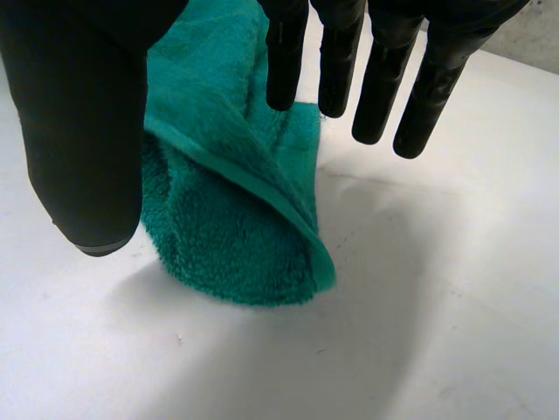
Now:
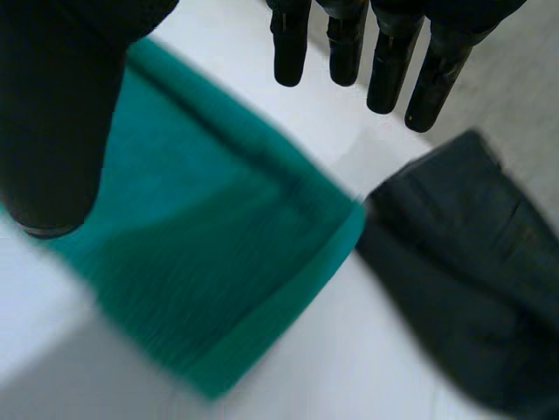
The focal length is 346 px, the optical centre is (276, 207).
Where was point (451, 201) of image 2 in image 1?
out of view
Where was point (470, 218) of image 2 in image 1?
out of view
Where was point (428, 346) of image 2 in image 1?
out of view
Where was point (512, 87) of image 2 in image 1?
out of view
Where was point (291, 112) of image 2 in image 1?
[513, 121]
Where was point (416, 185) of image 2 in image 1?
out of view
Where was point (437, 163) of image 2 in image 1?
out of view
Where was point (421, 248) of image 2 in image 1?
out of view
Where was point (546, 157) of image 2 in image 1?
out of view
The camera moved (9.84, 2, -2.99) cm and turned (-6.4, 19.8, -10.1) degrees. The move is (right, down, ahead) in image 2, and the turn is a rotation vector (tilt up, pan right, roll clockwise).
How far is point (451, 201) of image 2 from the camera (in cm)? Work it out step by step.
In image 1: out of view, so can't triangulate
Depth by eye ≈ 31.4 cm
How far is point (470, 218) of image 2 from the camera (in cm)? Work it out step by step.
In image 1: out of view, so can't triangulate
Depth by eye ≈ 31.2 cm
